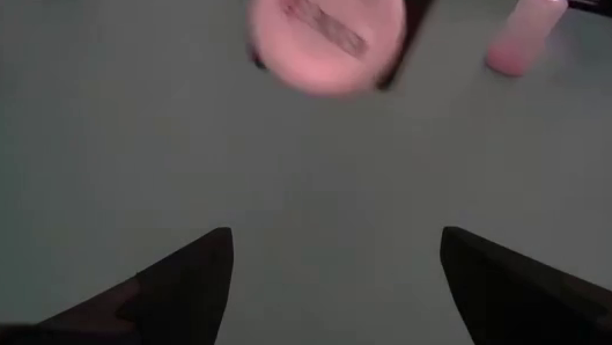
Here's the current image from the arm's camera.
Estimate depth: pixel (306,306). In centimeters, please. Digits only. 17.2
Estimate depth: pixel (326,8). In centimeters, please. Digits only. 8.6
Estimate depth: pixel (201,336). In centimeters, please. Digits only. 8.3
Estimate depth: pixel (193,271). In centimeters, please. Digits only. 7.8
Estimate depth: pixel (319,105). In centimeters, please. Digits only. 25.8
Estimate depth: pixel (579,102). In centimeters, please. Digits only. 30.5
